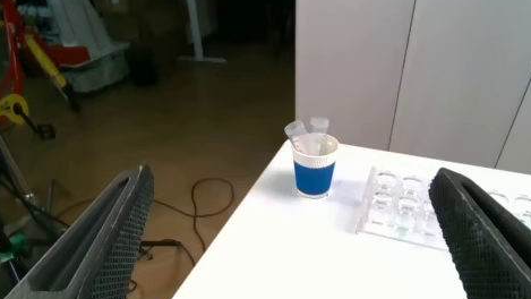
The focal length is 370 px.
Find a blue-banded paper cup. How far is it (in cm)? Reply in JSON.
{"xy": [315, 160], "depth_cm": 57.5}
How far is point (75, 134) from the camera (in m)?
2.55
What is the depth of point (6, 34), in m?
2.39
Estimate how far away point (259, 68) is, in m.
3.27
